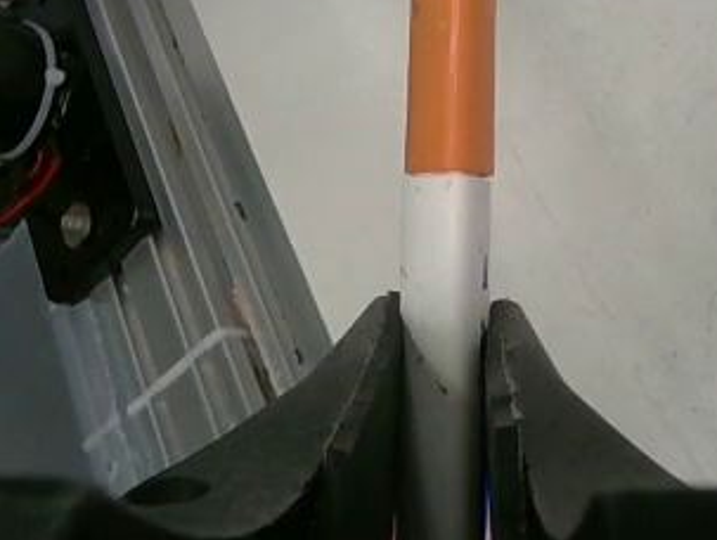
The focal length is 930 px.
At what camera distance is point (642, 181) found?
0.26 m

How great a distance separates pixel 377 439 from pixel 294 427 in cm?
1.2

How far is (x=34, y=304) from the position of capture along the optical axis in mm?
459

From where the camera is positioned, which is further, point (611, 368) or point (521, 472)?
point (611, 368)

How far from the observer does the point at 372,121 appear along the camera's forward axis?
0.34 metres

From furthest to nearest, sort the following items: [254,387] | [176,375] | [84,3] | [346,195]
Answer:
[84,3], [176,375], [254,387], [346,195]

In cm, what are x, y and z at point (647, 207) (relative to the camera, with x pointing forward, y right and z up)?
(26.1, 8.4, 1.8)

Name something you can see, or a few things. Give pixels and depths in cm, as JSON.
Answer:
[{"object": "white pen", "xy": [441, 242], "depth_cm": 12.5}]

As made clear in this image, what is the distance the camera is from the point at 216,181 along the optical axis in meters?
0.39

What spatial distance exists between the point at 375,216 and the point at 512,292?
64 mm

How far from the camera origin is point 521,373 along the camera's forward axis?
11.0cm

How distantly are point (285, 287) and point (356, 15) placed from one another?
0.11 m

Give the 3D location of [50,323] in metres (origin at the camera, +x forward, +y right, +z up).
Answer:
(0.449, -0.139, -0.024)

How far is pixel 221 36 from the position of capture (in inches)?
15.62

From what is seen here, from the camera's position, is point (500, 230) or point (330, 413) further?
point (500, 230)

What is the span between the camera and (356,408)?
3.95 inches

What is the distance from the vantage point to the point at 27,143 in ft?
1.44

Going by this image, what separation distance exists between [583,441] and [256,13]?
325 mm
